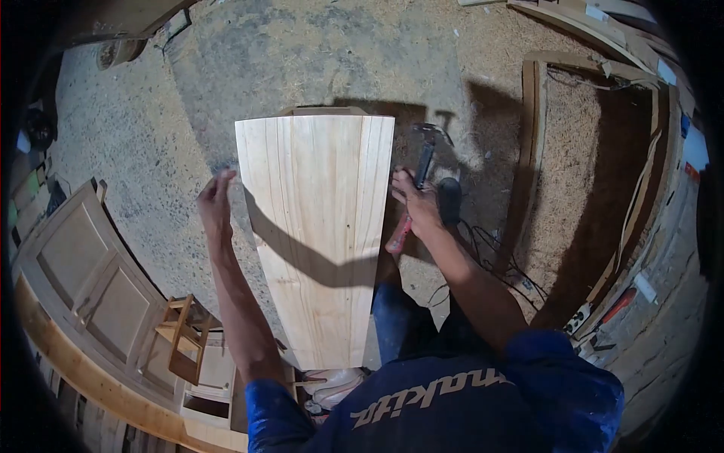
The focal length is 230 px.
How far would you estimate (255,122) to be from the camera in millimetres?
366

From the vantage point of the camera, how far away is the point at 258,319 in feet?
1.160

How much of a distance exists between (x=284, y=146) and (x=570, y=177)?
1.232 m

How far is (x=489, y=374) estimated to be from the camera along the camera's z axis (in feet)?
0.711

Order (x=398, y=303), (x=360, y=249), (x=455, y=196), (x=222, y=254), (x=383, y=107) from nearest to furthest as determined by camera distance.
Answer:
(x=222, y=254) → (x=360, y=249) → (x=398, y=303) → (x=383, y=107) → (x=455, y=196)

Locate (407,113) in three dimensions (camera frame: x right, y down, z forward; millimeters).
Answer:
(171, -411, 796)

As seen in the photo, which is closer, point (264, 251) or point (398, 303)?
point (264, 251)

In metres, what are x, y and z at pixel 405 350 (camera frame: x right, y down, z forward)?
(0.116, 0.342, 0.549)

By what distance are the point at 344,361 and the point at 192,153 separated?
115.7cm

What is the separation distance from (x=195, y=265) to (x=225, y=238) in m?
1.026

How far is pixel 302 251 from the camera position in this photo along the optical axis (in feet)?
1.768

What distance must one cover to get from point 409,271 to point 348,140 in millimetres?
1034

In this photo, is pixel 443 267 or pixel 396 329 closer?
pixel 443 267

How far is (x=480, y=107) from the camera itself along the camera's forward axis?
2.668 feet

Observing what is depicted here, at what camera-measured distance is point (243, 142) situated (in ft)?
1.249

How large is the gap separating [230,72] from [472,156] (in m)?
1.065

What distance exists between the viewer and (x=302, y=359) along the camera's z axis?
89.1 cm

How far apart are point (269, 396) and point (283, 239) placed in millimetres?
345

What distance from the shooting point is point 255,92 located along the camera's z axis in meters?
0.686

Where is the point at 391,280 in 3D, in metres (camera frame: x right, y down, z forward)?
(0.100, 0.198, 0.768)

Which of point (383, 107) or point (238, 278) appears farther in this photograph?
point (383, 107)

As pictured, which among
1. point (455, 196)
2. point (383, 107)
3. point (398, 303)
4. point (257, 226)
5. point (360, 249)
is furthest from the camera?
point (455, 196)

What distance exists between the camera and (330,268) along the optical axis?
1.905 feet
